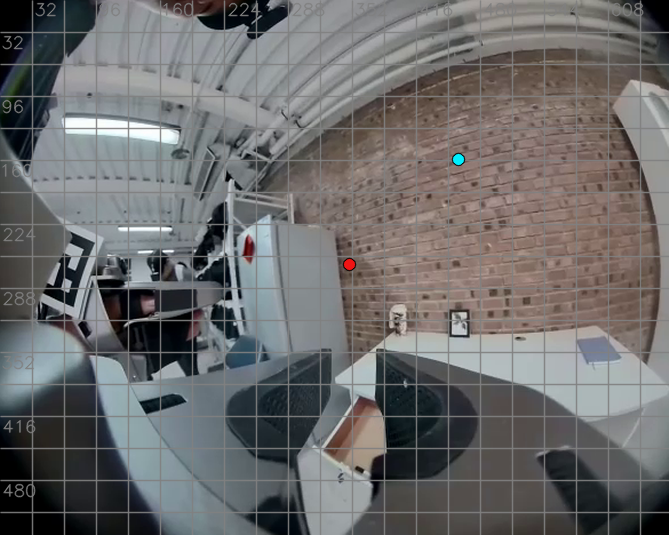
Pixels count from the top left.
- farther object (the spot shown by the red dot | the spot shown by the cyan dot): the spot shown by the red dot
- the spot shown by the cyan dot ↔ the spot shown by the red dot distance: 97.6 centimetres
